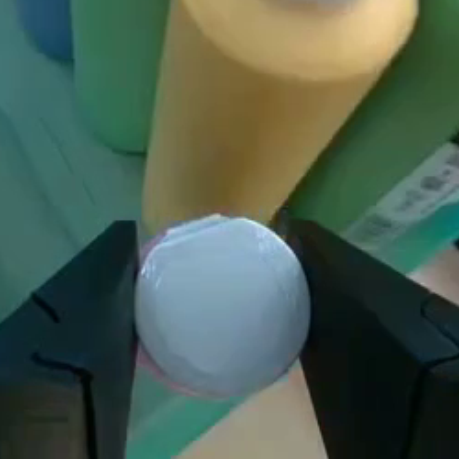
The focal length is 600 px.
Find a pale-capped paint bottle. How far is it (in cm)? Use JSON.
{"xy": [219, 302], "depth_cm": 8.9}
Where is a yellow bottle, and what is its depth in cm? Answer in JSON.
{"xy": [279, 28], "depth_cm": 11.1}
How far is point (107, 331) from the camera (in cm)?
6.8
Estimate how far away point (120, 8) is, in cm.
16.7
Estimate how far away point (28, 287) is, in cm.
21.7
